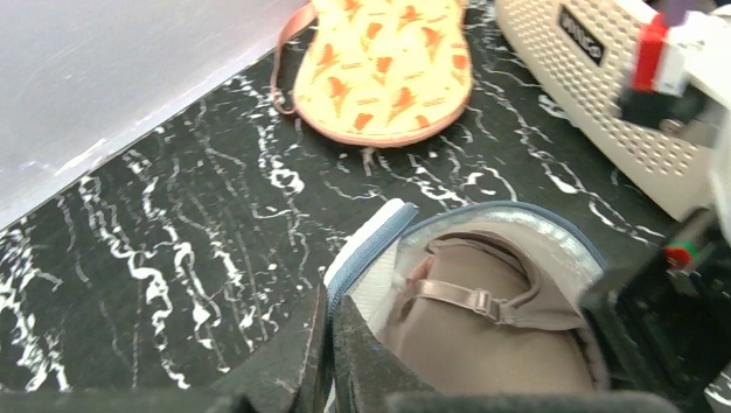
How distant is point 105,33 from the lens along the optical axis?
1.734 ft

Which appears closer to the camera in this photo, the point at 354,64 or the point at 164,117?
the point at 354,64

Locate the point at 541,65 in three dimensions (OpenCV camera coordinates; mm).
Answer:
(160, -128, 481)

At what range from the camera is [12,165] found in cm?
55.1

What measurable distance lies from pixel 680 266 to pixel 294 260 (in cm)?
34.1

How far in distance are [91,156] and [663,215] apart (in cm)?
59.9

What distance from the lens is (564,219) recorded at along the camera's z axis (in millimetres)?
436

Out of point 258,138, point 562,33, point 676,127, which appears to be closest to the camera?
point 676,127

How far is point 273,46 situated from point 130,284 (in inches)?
13.14

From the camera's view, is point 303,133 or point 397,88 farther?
point 303,133

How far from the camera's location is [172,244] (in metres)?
0.504

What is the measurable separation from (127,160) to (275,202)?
20.8 cm

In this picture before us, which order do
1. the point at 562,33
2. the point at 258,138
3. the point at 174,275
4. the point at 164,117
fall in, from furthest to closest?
the point at 164,117
the point at 258,138
the point at 174,275
the point at 562,33

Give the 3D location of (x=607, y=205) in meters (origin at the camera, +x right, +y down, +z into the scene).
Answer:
(0.205, 0.000, 0.440)

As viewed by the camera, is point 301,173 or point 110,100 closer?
point 301,173

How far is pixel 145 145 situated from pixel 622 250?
0.509 meters

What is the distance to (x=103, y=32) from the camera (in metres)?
0.526

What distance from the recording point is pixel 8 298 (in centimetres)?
50.8

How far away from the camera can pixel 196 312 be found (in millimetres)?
458

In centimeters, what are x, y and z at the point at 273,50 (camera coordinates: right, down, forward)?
(-11.3, -19.0, 62.6)

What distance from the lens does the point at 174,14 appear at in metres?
0.558

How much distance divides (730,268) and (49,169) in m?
0.644

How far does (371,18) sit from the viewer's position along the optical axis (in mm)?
552
